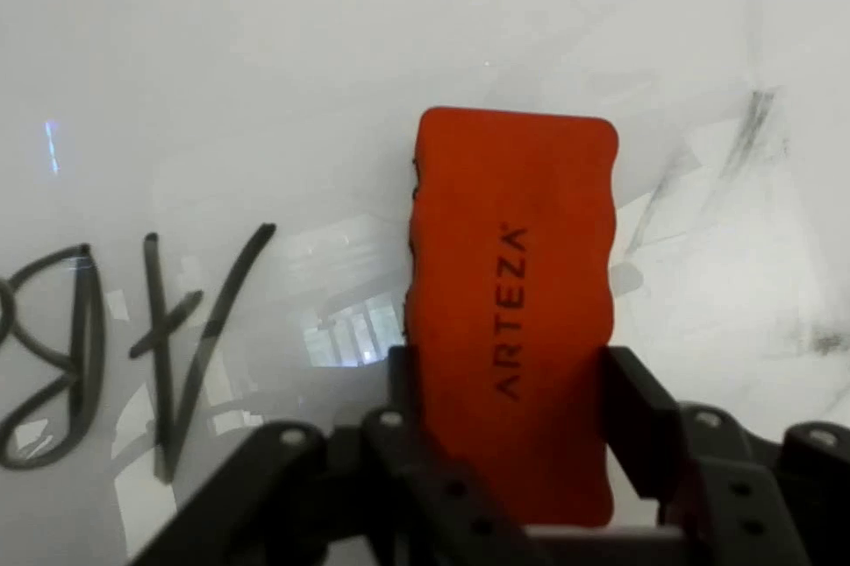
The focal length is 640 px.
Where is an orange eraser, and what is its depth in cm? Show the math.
Position in the image: (517, 286)
Opposite edges: (406, 315), (613, 318)
Span in pixels = sqrt((613 - 406)^2 + (318 - 315)^2) = 207 px
Physical span: about 5.3 cm
Distance = focal length * physical span / span in pixels = 640 * 5.3 / 207 = 16.4 cm
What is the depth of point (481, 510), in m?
0.092
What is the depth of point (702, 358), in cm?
20.0
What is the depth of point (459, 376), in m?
0.161
